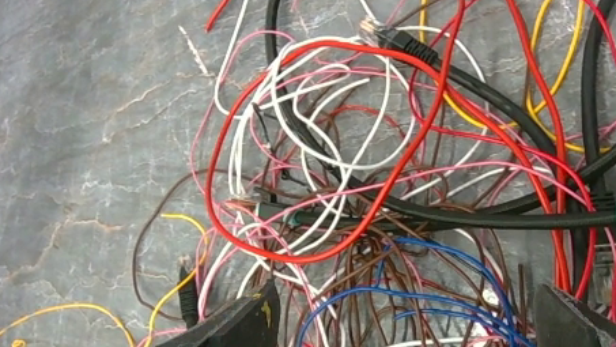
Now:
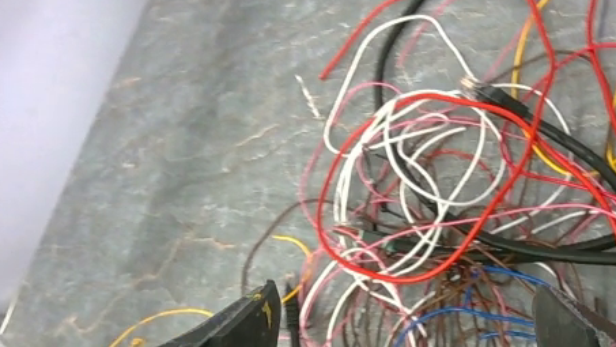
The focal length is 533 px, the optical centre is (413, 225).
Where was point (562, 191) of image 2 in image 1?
[478, 146]
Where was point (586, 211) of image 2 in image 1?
[506, 168]
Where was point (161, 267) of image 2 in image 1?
[40, 256]
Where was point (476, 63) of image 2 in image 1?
[379, 3]
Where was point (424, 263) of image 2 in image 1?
[331, 236]
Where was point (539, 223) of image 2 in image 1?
[454, 185]
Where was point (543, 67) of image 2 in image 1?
[452, 5]
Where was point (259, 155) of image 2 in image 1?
[142, 121]
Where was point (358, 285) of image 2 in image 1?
[260, 264]
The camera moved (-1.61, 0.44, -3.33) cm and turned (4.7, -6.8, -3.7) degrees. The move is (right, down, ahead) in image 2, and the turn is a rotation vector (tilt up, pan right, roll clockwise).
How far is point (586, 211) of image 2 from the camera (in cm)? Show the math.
Same point in image 1: (506, 168)
Lens distortion: small
Without the rotation = (506, 168) rotated by (-4.7, 6.8, 3.7) degrees = (574, 219)
Shift in x = 574 - 586 = -12 px
Pixels from centre = 574 - 413 = 161 px
Depth = (focal length * move right - pixels from centre * move ahead) / shift = (533 * (-1.61) - 161 * (-3.33)) / (-12) = (-858.13 - (-536.13)) / (-12) = -322 / (-12) = 26.8 cm
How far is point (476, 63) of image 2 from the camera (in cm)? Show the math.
Same point in image 1: (379, 3)
Lens distortion: small
Without the rotation = (379, 3) rotated by (-4.7, 6.8, 3.7) degrees = (455, 53)
Shift in x = 455 - 476 = -21 px
Pixels from centre = 455 - 413 = 42 px
Depth = (focal length * move right - pixels from centre * move ahead) / shift = (533 * (-1.61) - 42 * (-3.33)) / (-21) = (-858.13 - (-139.86)) / (-21) = -718.27 / (-21) = 34.2 cm
